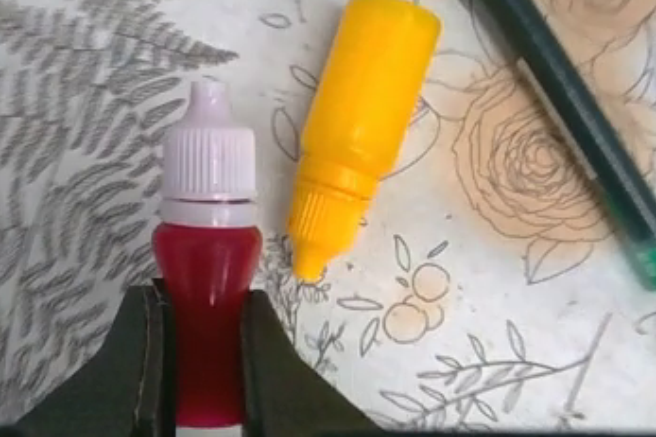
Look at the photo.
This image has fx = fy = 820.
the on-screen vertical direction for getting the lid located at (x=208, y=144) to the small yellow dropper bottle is up
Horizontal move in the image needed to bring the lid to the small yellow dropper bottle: right.
